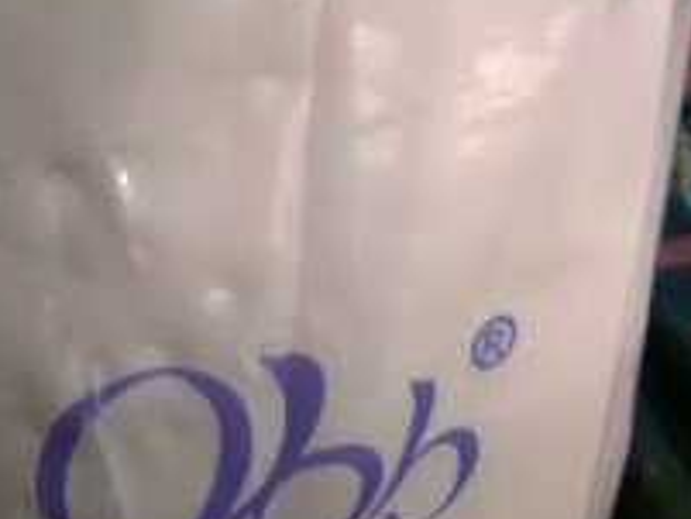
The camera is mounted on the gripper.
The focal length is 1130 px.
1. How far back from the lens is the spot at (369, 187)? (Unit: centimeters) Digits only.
7.7
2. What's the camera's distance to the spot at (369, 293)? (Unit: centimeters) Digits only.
7.9
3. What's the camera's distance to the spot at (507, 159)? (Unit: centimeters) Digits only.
8.1
